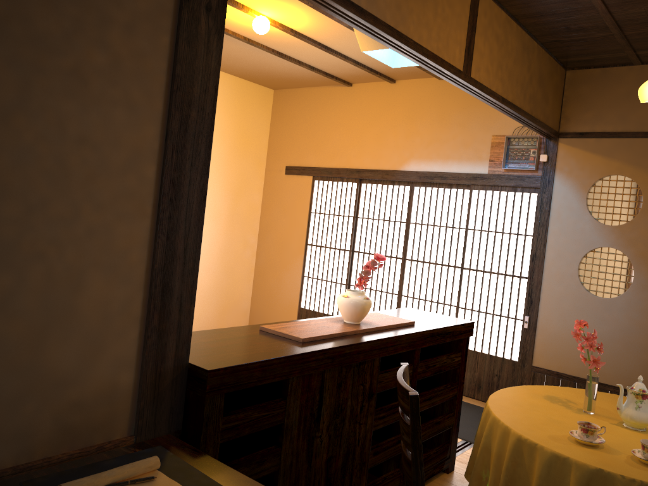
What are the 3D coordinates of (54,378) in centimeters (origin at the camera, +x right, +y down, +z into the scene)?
(-77, 43, 161)

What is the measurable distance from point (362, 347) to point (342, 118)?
418 cm

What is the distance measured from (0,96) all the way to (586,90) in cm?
461

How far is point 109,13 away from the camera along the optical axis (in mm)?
1628

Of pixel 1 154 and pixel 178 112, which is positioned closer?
pixel 1 154

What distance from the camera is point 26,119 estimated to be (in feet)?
4.86

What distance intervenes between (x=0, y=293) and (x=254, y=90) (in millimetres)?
5677

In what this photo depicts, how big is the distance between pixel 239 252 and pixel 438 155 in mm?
2745

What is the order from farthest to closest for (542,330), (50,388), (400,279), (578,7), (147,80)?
(400,279) > (542,330) > (578,7) > (147,80) > (50,388)

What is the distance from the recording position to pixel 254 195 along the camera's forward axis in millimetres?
7014

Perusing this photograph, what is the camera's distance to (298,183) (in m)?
6.75

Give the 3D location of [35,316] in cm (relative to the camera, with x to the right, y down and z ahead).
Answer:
(-80, 25, 155)

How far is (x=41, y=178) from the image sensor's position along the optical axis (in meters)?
1.52

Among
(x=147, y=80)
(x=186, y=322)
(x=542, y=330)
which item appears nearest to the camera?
(x=147, y=80)

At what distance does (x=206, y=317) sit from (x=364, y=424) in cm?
418

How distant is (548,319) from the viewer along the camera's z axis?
15.9ft

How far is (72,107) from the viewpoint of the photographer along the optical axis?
1.57 meters

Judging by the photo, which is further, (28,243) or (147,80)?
(147,80)

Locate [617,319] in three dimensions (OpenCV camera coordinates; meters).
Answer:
(2.37, 0.75, 4.53)

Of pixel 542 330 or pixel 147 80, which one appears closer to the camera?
pixel 147 80

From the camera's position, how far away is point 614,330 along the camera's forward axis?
4534mm

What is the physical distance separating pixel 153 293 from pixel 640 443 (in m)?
2.18

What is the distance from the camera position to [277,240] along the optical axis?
6.92 metres
